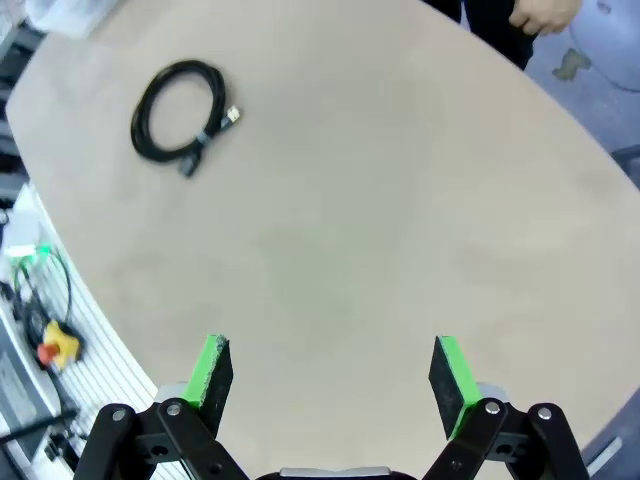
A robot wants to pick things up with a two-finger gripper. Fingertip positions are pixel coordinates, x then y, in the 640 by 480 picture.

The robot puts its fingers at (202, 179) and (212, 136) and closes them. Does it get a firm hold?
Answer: No

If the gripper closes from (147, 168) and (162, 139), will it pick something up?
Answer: Yes

